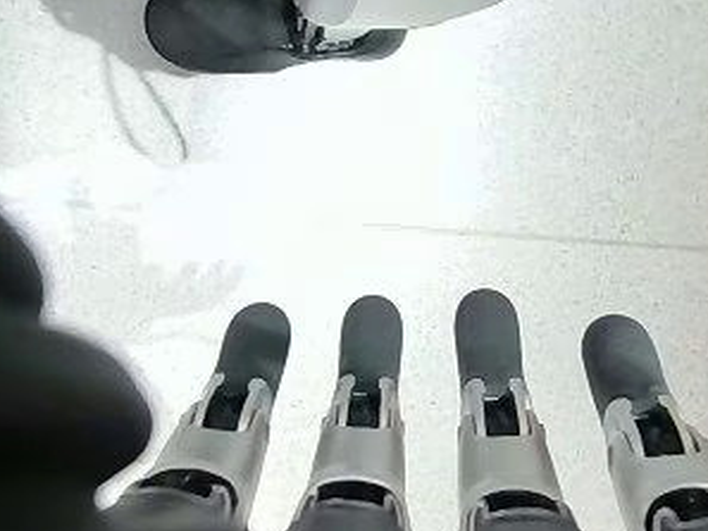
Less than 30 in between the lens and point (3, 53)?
Yes

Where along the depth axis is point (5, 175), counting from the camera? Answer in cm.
51.7 cm

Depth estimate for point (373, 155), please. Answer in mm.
551 mm

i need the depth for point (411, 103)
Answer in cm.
54.6 cm

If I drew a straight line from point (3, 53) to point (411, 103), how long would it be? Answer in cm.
28.6 cm

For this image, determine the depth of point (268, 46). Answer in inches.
20.2 in

